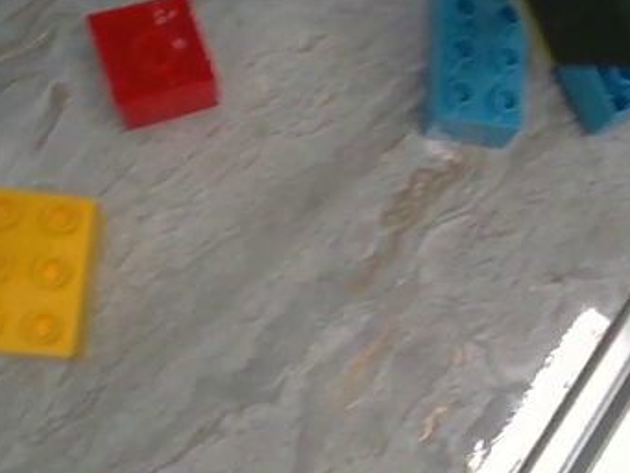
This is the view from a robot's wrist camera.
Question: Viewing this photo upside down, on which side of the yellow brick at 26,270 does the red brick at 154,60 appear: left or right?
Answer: left

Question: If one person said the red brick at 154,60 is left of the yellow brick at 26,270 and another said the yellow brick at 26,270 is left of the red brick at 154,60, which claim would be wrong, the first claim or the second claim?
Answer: the first claim

